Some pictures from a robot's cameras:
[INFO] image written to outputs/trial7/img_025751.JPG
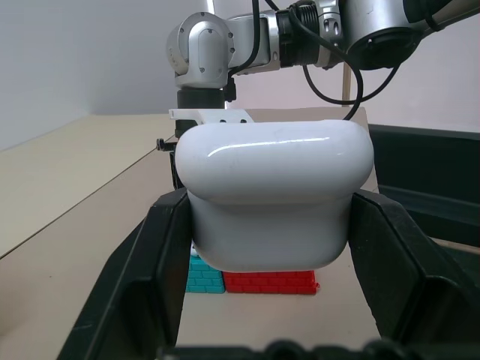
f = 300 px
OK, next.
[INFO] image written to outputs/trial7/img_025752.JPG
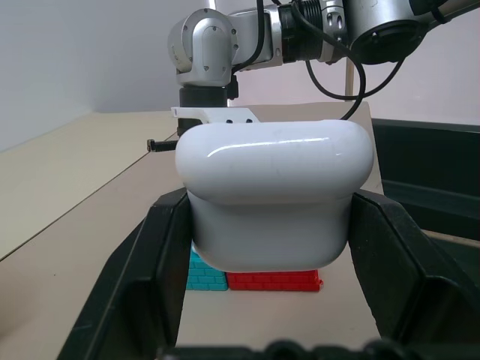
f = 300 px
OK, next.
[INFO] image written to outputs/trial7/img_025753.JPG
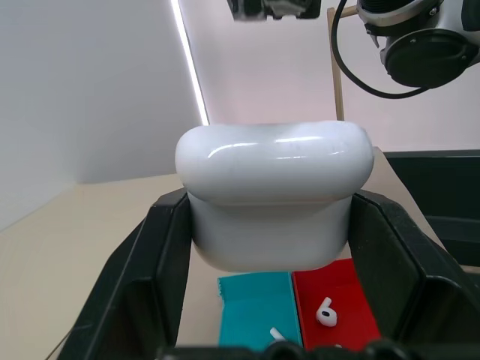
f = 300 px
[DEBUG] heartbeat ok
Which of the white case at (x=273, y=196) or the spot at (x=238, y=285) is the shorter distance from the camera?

white case at (x=273, y=196)

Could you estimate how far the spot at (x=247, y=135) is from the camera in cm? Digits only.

7.7

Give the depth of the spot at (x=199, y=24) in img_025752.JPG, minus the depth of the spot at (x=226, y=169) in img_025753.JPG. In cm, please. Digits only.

19.0

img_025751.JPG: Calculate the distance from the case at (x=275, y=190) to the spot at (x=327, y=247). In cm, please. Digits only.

2.8

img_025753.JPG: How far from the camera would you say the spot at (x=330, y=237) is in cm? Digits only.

8.7

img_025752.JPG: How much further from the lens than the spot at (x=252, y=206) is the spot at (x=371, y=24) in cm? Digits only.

17.9

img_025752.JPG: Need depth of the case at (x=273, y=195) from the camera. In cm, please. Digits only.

7.7

